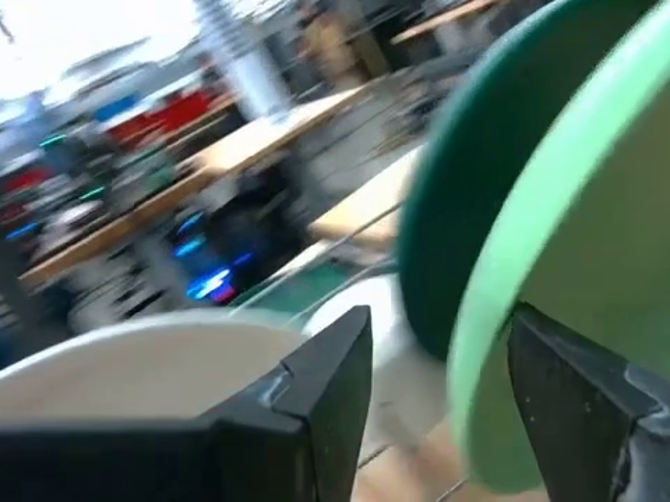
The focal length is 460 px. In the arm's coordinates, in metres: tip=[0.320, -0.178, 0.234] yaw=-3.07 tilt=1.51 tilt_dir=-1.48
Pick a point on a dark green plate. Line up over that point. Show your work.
Dark green plate: at (531, 71)
Where the gripper would land: (461, 363)
Error right in the image ≈ 0.064 m
Error up in the image ≈ 0.112 m
Image right, in the arm's axes = (cos(yaw), sin(yaw)) = (cos(-3.07), sin(-3.07)) = (-0.997, -0.072)
Image up, in the arm's axes = (-sin(yaw), cos(yaw)) = (0.072, -0.997)
Move = error right × image right + error up × image up = 0.064 × (-0.997, -0.072) + 0.112 × (0.072, -0.997) = (-0.056, -0.116) m
Target = tip + move = (0.320, -0.178) + (-0.056, -0.116) = (0.264, -0.294) m
Distance to move = √((-0.056)² + (-0.116)²) = 0.129 m
Lined up to begin with (within 0.02 m)? 0.129 ≥ 0.02, so no
